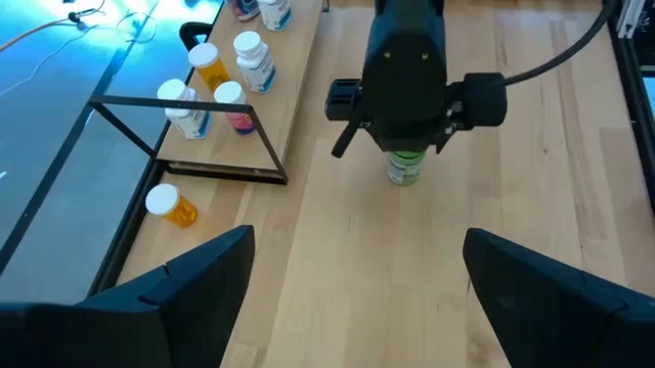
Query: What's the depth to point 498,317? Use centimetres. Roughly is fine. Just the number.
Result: 9
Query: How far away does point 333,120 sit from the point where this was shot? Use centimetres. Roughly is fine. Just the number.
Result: 37
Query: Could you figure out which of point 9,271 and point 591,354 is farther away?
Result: point 9,271
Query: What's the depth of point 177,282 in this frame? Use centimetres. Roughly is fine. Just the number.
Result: 7
